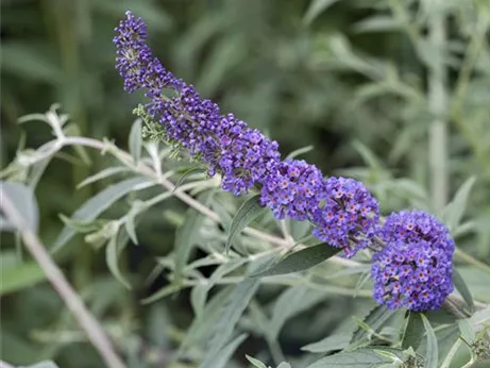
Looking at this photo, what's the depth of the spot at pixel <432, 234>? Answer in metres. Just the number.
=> 0.629
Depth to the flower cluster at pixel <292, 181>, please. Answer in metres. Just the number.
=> 0.608
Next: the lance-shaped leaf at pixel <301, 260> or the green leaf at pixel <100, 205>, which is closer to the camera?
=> lance-shaped leaf
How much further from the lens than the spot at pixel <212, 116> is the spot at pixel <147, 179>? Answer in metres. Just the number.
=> 0.134
